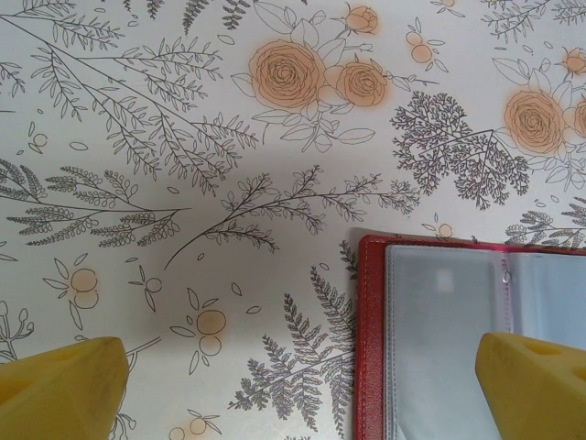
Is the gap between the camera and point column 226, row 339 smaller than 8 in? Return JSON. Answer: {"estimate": true}
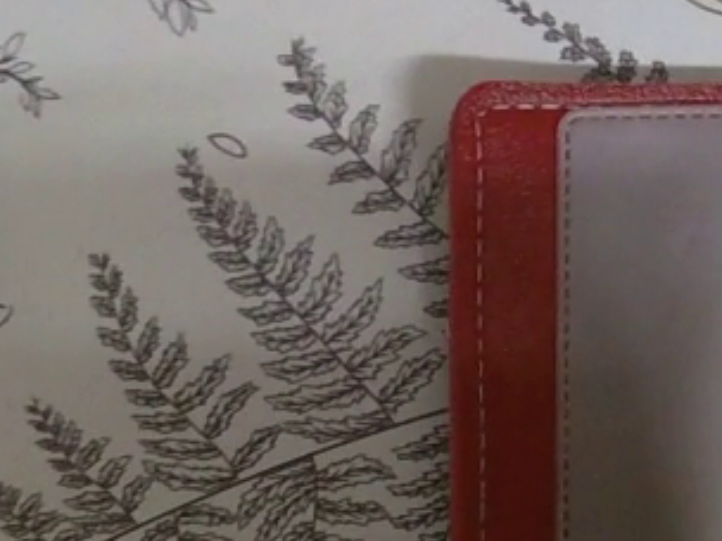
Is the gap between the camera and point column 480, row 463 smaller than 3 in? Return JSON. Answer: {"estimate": false}
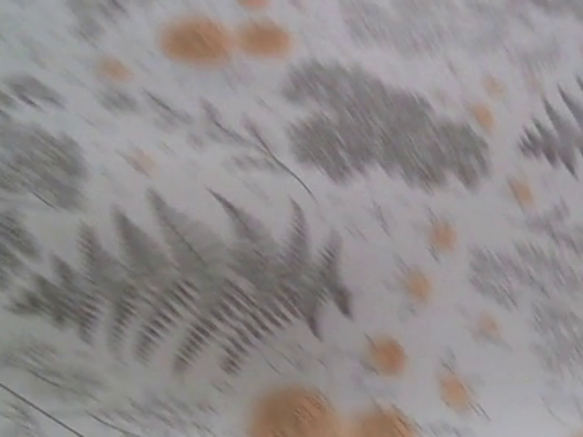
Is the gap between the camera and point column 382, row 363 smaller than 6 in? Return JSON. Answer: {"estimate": false}
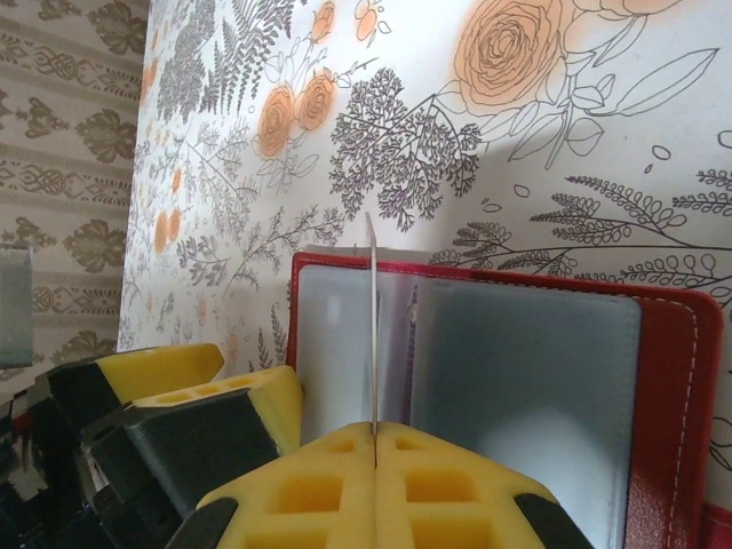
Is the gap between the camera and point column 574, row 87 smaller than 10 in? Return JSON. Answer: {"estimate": true}
